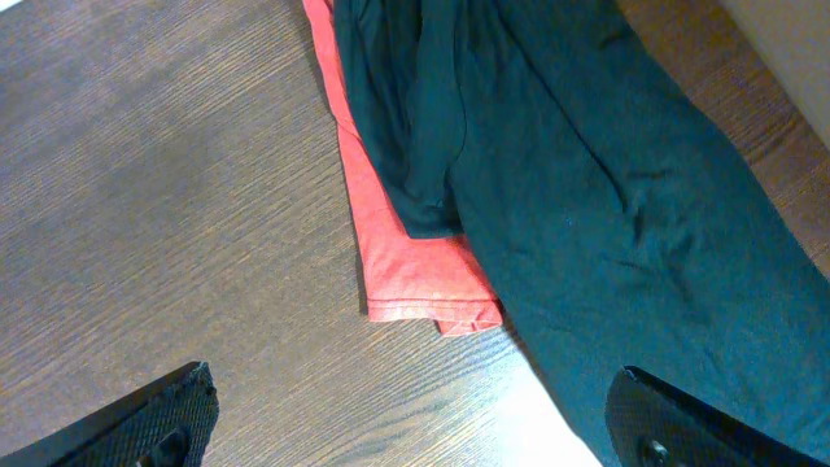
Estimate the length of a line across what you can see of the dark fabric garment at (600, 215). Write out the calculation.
Real size ≈ 20.0 cm
Endpoints: (500, 299), (712, 123)
Apparent size = √((712 - 500)² + (299 - 123)²) = 276 px
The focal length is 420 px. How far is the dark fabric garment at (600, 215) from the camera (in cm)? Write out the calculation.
Depth = focal length × real size / apparent size = 420 × 20.0 / 276 = 30.4 cm
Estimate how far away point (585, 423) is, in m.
0.298
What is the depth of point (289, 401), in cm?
29.7
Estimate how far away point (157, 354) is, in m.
0.296
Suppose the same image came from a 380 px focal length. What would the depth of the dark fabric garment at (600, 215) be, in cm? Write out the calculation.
Depth = focal length × real size / apparent size = 380 × 20.0 / 276 = 27.5 cm
